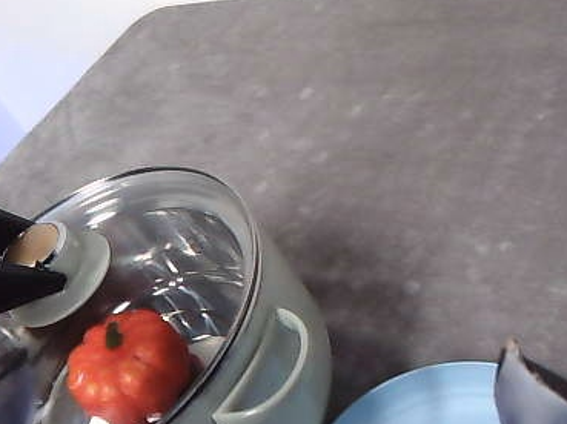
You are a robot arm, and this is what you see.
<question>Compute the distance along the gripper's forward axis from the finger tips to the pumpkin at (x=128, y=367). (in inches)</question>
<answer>10.1 in.</answer>
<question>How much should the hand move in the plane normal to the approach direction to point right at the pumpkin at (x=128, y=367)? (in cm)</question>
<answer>Left 8.5 cm, down 16.1 cm.</answer>
